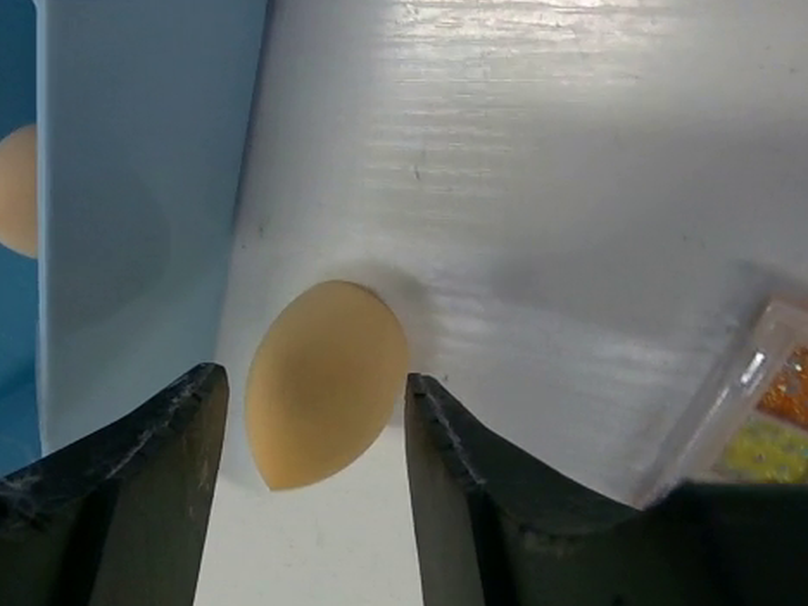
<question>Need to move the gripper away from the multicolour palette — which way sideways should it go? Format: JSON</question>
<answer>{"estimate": "left"}</answer>
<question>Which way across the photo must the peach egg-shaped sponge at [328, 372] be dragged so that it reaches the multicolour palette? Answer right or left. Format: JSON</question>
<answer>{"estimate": "right"}</answer>
